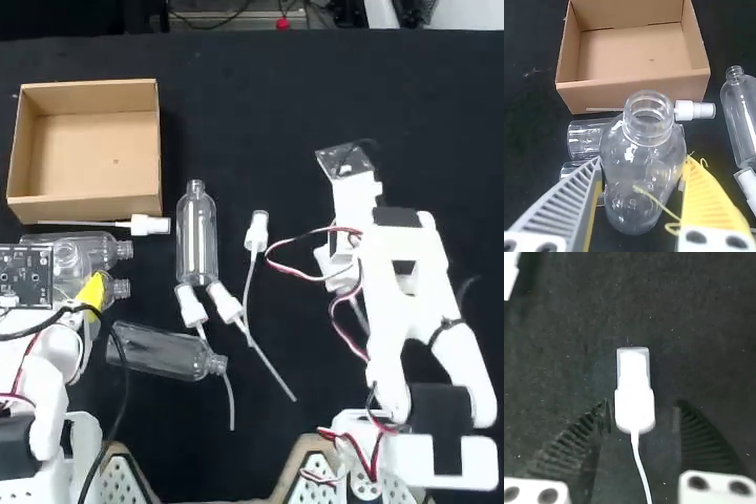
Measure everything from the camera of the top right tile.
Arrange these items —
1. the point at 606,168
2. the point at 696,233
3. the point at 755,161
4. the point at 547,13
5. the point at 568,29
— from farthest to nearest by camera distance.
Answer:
the point at 547,13, the point at 568,29, the point at 755,161, the point at 606,168, the point at 696,233

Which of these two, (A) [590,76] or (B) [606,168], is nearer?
(B) [606,168]

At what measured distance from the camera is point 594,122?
0.236m

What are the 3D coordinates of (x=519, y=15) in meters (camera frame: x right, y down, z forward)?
(-0.190, -0.191, 0.413)

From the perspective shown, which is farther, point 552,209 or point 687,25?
point 687,25

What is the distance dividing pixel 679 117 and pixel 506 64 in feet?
0.890

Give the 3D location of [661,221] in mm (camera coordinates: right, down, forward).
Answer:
(29, 87, 219)

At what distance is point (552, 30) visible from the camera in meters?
0.381

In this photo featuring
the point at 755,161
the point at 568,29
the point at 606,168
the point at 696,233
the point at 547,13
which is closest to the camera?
the point at 696,233

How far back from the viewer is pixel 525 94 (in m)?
0.320

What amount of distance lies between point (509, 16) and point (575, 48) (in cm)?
19.9

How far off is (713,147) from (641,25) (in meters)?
0.195

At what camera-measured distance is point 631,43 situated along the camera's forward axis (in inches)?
12.83

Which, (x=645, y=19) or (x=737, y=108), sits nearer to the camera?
(x=737, y=108)

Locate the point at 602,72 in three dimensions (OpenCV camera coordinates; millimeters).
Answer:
(-36, -68, 304)

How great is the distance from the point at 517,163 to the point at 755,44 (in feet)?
1.081

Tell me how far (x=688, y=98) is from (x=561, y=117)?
0.500ft

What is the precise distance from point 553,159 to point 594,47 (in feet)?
0.530

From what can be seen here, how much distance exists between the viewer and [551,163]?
10.38 inches

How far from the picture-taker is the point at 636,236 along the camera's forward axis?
0.215 m

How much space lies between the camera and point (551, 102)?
0.306 metres

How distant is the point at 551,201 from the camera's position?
0.093 m

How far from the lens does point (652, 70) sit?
11.78 inches
